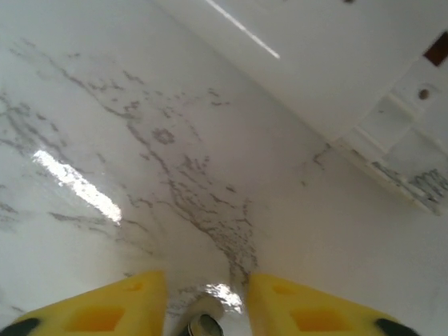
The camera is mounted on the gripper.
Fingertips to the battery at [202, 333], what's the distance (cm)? 1.3
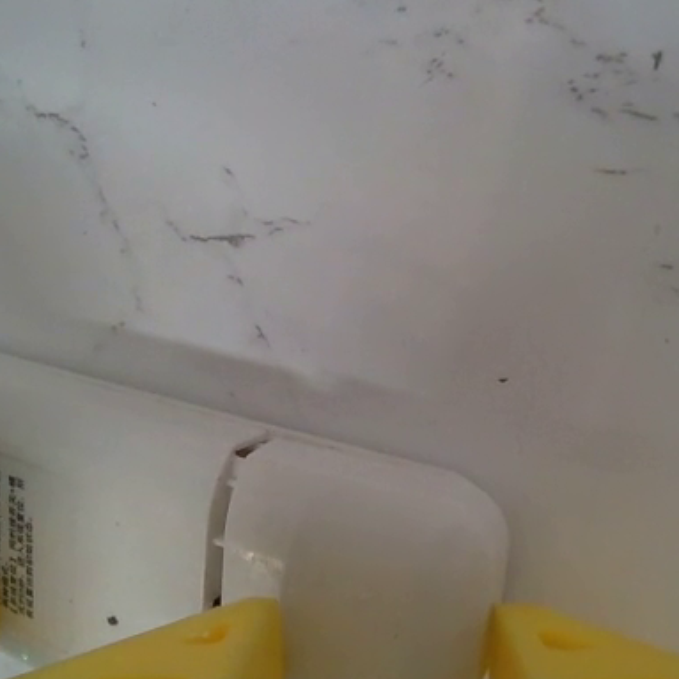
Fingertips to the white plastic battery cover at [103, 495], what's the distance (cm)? 4.8
